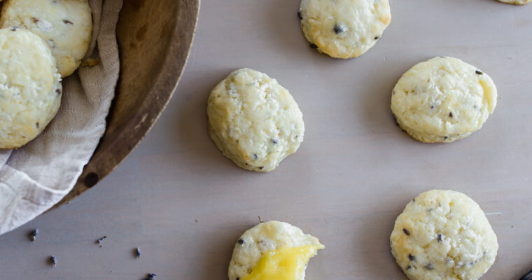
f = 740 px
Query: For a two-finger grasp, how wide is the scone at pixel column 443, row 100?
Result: 5.5 cm
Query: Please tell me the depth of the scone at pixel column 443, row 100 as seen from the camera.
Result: 37.9 cm
